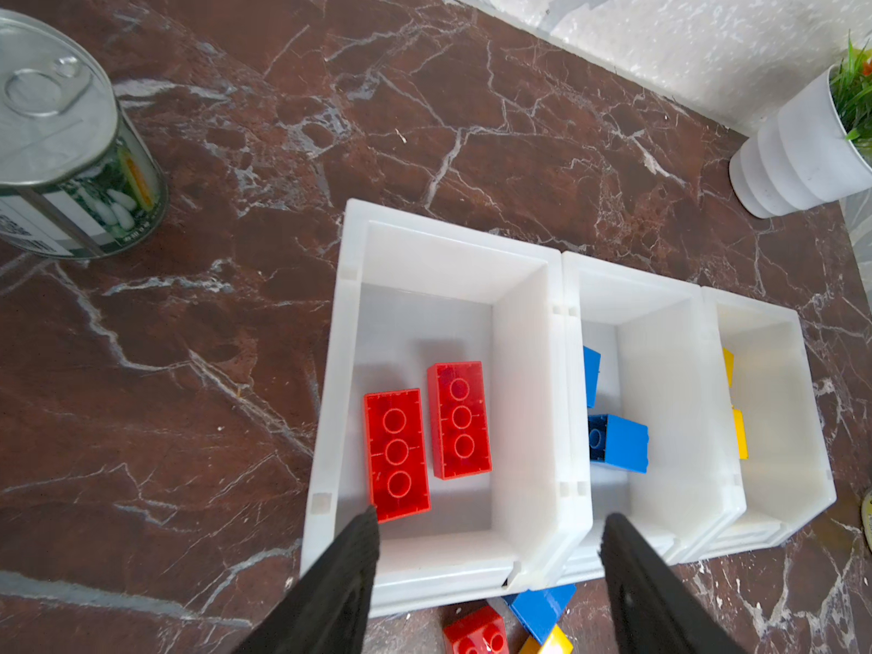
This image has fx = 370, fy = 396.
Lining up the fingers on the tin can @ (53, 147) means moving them 17.2 cm left and 8.1 cm up.
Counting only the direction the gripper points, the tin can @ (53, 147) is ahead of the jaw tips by 10.1 cm.
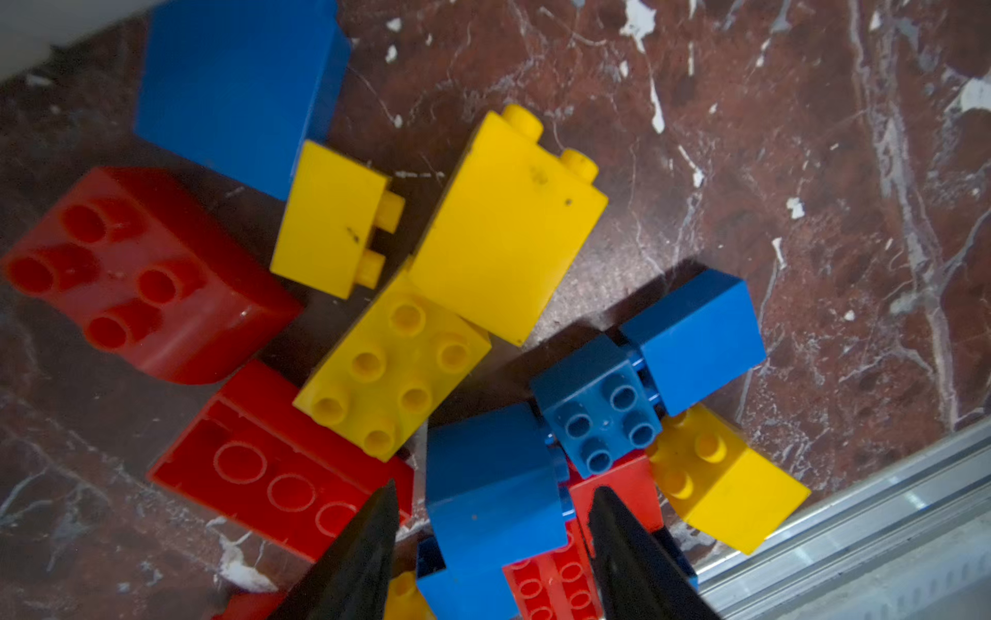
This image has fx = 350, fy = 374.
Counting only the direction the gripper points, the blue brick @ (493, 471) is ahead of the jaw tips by 1.0 cm.
